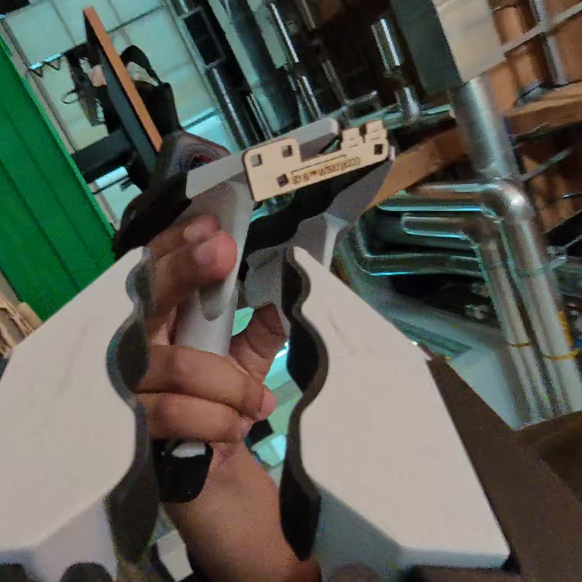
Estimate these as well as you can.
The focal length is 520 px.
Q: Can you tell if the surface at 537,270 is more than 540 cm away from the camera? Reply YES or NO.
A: NO
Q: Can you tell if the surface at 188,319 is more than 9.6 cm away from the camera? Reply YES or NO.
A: YES
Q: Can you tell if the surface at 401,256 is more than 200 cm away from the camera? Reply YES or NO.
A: YES
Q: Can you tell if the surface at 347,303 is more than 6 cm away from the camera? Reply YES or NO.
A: YES
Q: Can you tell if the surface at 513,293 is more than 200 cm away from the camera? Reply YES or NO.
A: YES
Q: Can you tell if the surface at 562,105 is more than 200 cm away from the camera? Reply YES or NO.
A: YES
